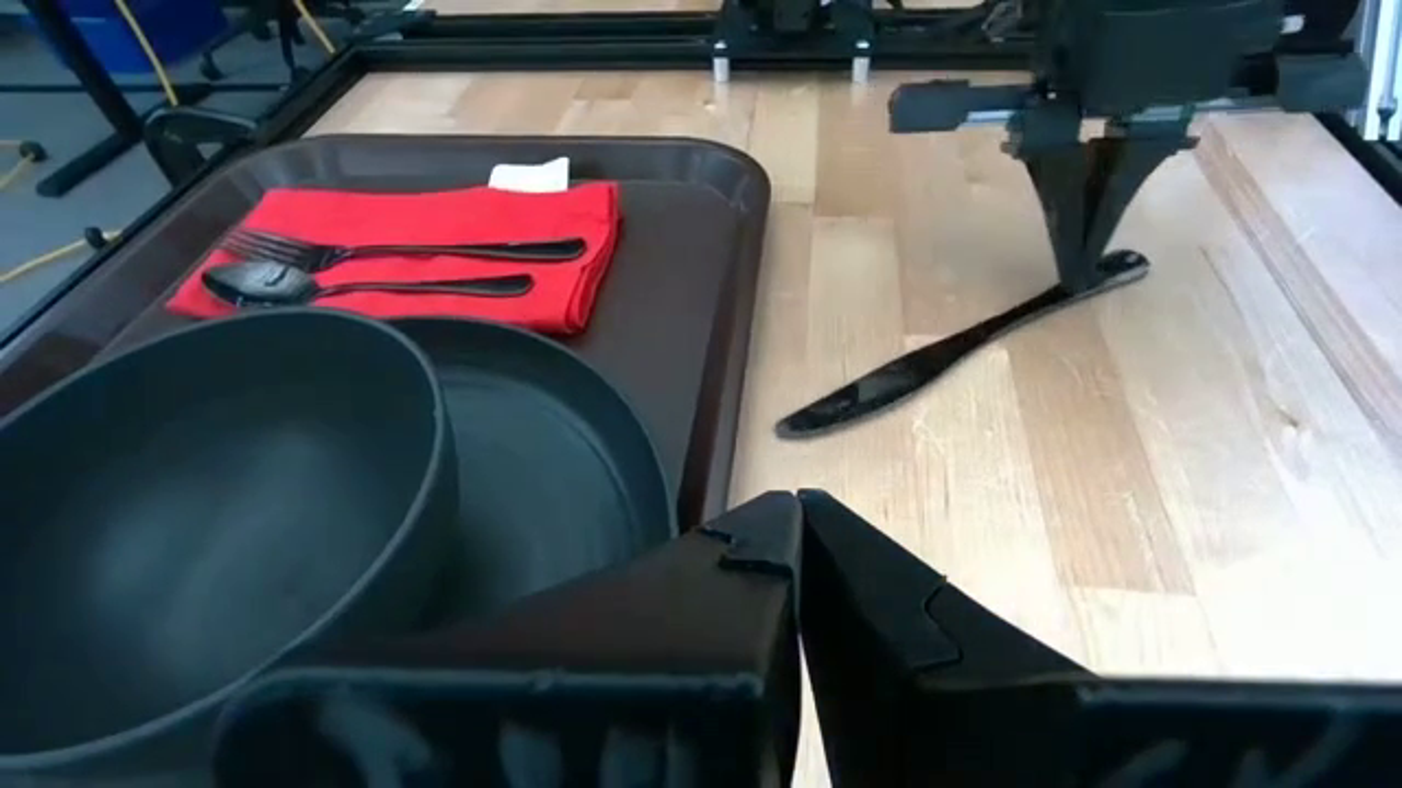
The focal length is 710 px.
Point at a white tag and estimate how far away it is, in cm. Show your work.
Pixel: (537, 178)
Edges: (491, 175), (568, 175)
Size in pixels = 568 - 491 = 77 px
True size ≈ 4.8 cm
Distance = focal length × true size / size in pixels = 710 × 4.8 / 77 = 44.3 cm
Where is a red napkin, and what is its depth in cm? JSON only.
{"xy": [478, 215], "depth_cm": 40.9}
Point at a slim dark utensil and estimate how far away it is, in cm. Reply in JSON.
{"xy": [259, 283], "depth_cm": 37.0}
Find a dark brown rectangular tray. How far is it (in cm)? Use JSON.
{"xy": [664, 342], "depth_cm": 34.8}
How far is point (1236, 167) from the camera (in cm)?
43.5
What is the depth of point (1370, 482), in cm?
27.7
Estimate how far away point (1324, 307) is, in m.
0.35
